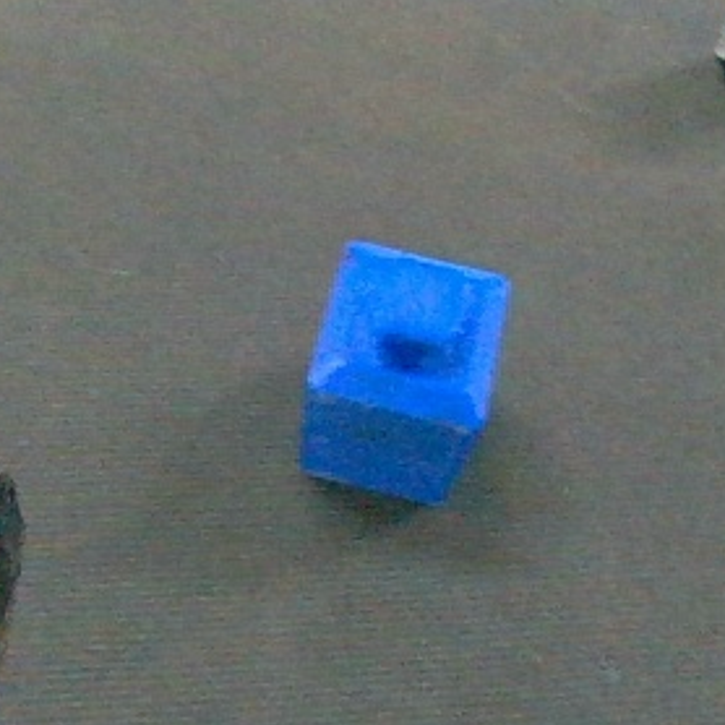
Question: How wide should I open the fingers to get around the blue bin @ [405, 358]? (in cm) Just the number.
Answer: 4.6

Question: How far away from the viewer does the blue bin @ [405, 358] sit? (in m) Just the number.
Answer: 0.272

